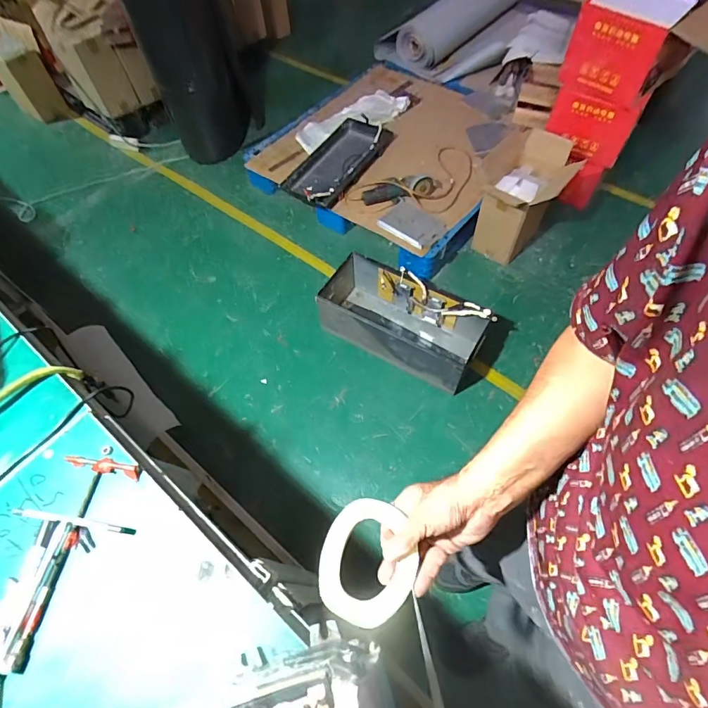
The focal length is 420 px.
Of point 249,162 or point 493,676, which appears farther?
point 249,162

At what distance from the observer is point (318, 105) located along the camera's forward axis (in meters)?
2.048

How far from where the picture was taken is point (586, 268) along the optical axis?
1875mm

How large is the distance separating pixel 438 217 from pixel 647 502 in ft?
5.378

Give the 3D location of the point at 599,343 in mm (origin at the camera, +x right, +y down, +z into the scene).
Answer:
(200, -9, 343)

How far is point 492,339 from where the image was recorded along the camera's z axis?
1.611m

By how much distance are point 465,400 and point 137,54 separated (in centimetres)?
191.4

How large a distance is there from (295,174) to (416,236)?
56.4cm

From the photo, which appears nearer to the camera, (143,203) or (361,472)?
(361,472)

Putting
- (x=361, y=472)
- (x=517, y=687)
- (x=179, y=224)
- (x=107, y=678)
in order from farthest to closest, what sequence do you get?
(x=179, y=224) > (x=361, y=472) > (x=517, y=687) > (x=107, y=678)

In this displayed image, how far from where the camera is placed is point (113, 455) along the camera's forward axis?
2.090ft

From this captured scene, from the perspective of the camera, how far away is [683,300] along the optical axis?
22.4cm

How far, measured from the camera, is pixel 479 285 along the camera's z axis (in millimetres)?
1749

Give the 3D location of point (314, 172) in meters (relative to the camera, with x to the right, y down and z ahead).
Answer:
(-0.170, -0.777, 1.794)

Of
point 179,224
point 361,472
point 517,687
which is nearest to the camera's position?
point 517,687

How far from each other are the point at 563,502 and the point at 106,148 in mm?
2469

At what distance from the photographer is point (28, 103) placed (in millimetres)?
2137

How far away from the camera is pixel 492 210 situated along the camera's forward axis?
5.644 ft

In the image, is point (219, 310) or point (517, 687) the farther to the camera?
point (219, 310)

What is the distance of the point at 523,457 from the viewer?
0.427 meters

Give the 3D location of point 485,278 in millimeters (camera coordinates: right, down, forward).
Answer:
(554, -318, 1763)

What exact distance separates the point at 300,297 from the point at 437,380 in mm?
664

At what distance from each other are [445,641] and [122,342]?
1455 mm
